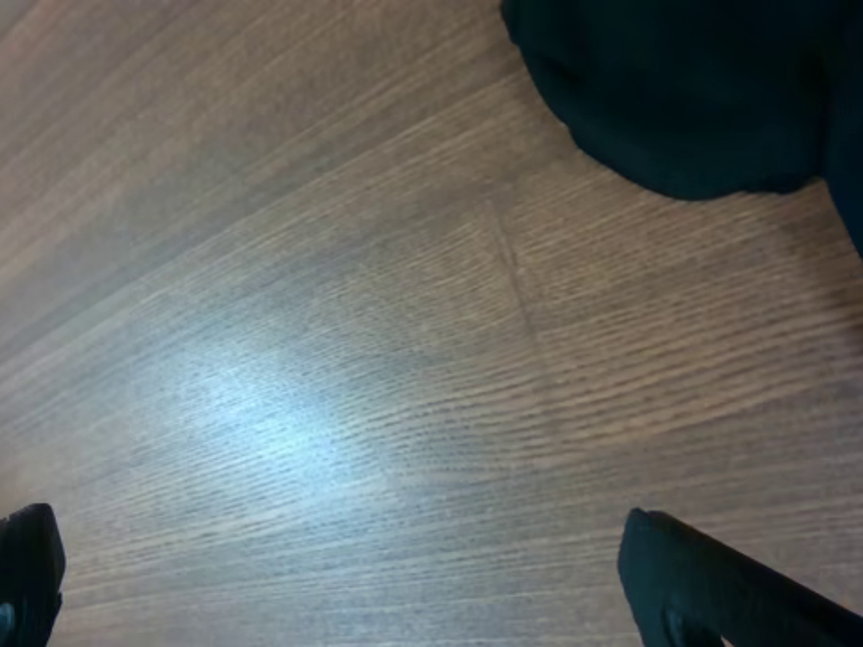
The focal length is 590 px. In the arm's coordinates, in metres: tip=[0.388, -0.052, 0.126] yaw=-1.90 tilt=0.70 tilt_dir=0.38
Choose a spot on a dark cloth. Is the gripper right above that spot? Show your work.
Dark cloth: at (738, 96)
Going straight down, the gripper lands at: (535, 444)
Error right in the picture: about 0.066 m
Error up in the picture: about 0.107 m
Picture right, in the arm's axes = (cos(yaw), sin(yaw)) = (cos(-1.90), sin(-1.90)) = (-0.323, -0.946)
Picture up, in the arm's axes = (-sin(yaw), cos(yaw)) = (0.946, -0.323)
Move = error right * picture right + error up * picture up = 0.066 * (-0.323, -0.946) + 0.107 * (0.946, -0.323) = (0.080, -0.097) m
Goal = tip + move = (0.388, -0.052) + (0.080, -0.097) = (0.468, -0.149) m
Length of the move = sqrt(0.080^2 + (-0.097)^2) = 0.126 m
Lined up (within 0.02 m)? 0.126 >= 0.02, so no
